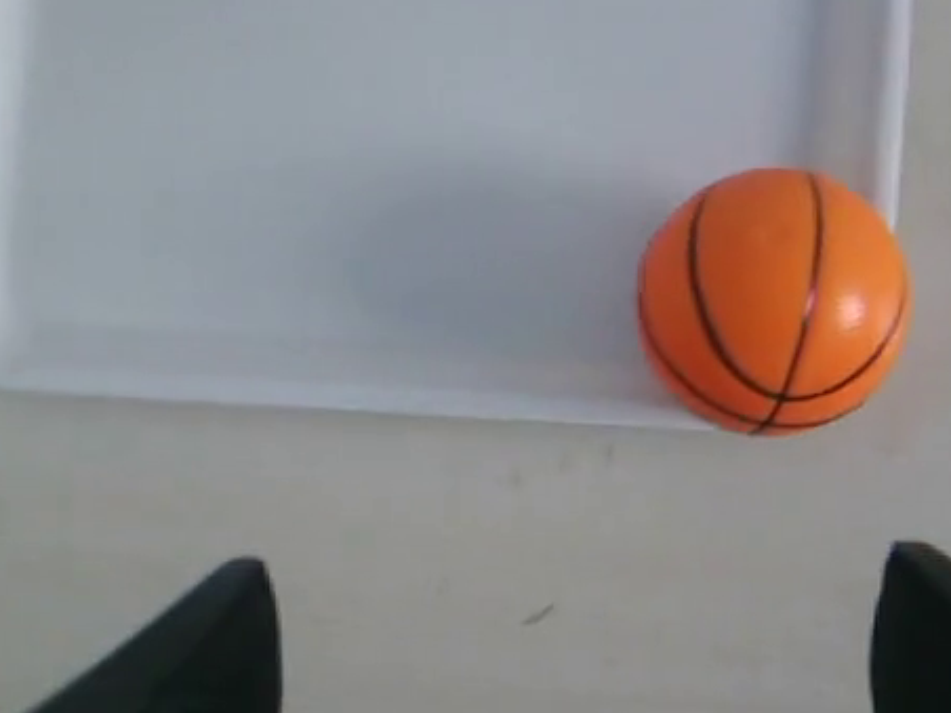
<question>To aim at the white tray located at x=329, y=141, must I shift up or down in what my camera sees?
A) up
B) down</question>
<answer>A) up</answer>
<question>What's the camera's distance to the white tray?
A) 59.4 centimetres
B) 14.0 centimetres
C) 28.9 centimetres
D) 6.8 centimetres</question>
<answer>C) 28.9 centimetres</answer>
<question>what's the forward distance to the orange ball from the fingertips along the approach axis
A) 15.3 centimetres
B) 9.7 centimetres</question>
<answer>B) 9.7 centimetres</answer>
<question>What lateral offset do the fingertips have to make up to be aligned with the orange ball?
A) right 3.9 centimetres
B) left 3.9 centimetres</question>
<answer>A) right 3.9 centimetres</answer>
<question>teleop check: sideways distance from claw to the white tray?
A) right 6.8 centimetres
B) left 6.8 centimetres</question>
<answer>B) left 6.8 centimetres</answer>
